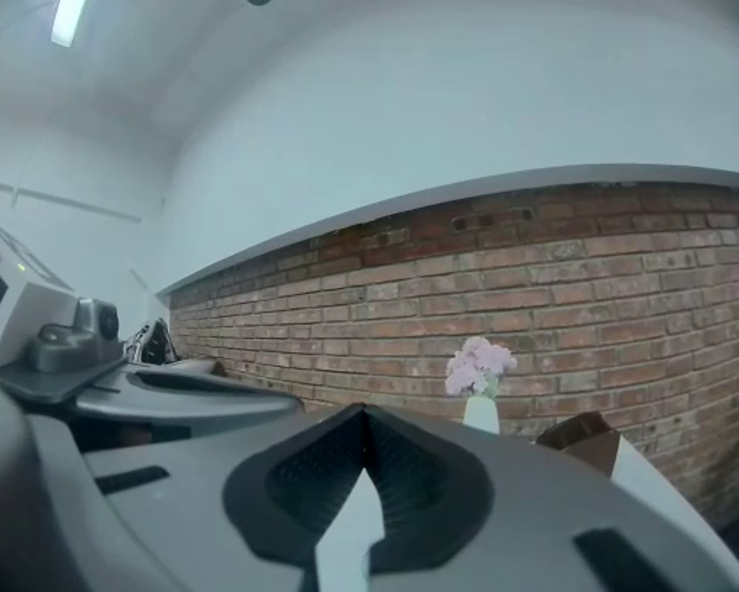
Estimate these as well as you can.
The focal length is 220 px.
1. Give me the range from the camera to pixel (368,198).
0.573 m
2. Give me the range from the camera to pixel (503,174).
0.429 m
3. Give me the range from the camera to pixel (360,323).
0.712 m
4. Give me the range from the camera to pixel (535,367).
0.473 m
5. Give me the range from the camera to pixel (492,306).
0.540 m
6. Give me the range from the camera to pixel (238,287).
1.040 m
